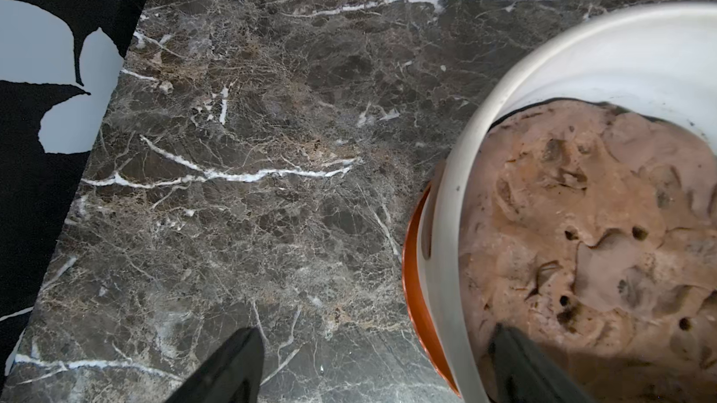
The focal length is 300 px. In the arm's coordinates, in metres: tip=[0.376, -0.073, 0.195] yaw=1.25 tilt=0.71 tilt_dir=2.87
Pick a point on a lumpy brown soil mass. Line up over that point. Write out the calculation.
Lumpy brown soil mass: at (602, 258)
Where the gripper would land: (384, 282)
Gap right in the image ≈ 0.116 m
Gap up in the image ≈ 0.021 m
Image right, in the arm's axes = (cos(yaw), sin(yaw)) = (cos(1.25), sin(1.25)) = (0.315, 0.949)
Image up, in the arm's axes = (-sin(yaw), cos(yaw)) = (-0.949, 0.315)
Move = gap right × image right + gap up × image up = 0.116 × (0.315, 0.949) + 0.021 × (-0.949, 0.315) = (0.017, 0.117) m
Goal = tip + move = (0.376, -0.073) + (0.017, 0.117) = (0.393, 0.044) m
Length of the move = √(0.017² + 0.117²) = 0.118 m
Already lined up (within 0.02 m)? 0.118 ≥ 0.02, so no
